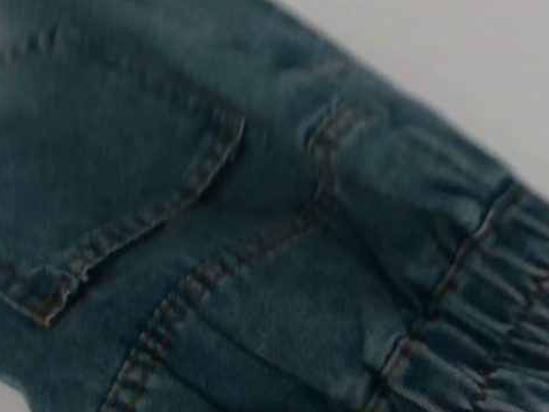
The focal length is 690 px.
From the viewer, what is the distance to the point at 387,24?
0.310m

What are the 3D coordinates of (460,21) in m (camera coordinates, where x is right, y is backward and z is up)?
(0.081, -0.307, 0.080)

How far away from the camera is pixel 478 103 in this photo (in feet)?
0.946

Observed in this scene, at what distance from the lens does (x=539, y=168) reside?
0.274 metres

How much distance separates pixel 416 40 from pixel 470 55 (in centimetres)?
2.4

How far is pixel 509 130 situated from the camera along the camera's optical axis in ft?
0.925

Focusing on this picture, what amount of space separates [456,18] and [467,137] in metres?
0.062

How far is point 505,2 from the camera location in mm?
309

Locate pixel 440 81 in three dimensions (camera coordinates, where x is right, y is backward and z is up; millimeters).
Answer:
(69, -295, 52)

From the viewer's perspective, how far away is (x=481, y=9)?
309mm

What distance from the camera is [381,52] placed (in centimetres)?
30.4

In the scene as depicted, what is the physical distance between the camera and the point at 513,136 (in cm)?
28.1
